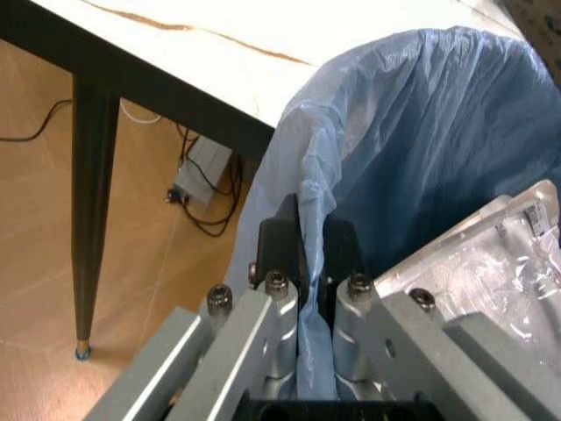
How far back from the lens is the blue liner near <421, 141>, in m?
The distance from the camera to the blue liner near <421, 141> is 0.178 meters.
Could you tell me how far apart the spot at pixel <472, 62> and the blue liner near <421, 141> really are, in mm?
The real-world distance between the spot at pixel <472, 62> and the blue liner near <421, 141> is approximately 40 millimeters.
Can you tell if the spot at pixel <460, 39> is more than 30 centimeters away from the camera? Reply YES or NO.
NO
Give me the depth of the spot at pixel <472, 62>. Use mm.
The z-distance from the camera to the spot at pixel <472, 62> is 157 millimeters.
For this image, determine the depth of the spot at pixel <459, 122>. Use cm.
The spot at pixel <459, 122> appears at a camera distance of 17.8 centimeters.
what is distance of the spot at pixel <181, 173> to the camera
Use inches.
From the viewpoint of this photo, the spot at pixel <181, 173> is 40.0 inches away.
